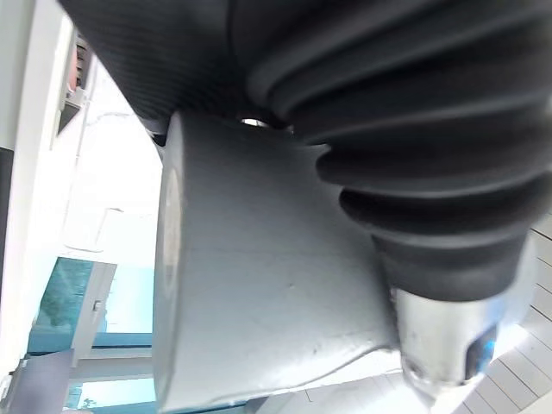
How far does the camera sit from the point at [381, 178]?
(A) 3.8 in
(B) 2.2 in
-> B
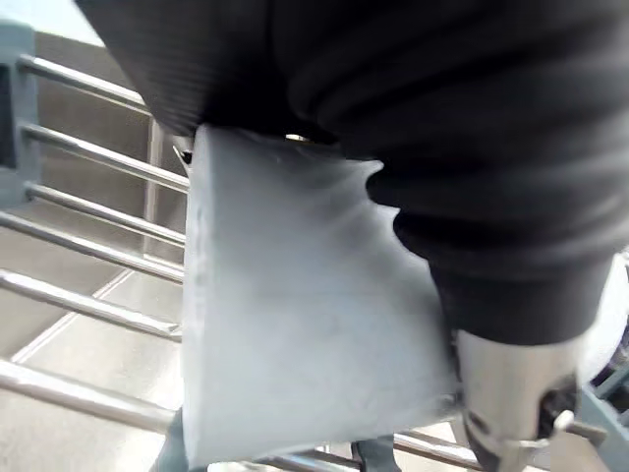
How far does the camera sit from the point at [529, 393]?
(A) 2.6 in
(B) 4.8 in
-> A
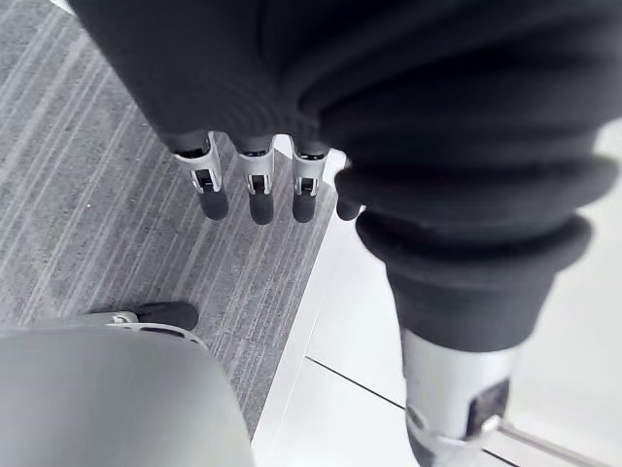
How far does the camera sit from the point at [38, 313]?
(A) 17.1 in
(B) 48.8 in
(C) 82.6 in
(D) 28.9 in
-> A
